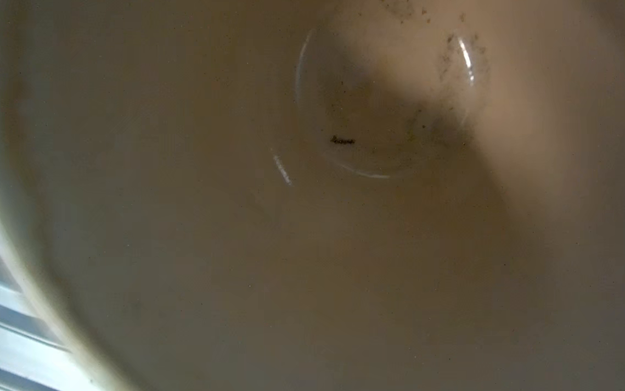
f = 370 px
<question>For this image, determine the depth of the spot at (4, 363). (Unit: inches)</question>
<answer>7.3 inches</answer>
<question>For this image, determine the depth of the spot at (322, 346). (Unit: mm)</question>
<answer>70 millimetres</answer>
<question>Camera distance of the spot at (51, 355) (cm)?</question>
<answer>18.0 centimetres</answer>
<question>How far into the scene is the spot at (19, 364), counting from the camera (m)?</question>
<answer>0.184 metres</answer>
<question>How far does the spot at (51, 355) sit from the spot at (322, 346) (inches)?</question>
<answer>6.2 inches</answer>
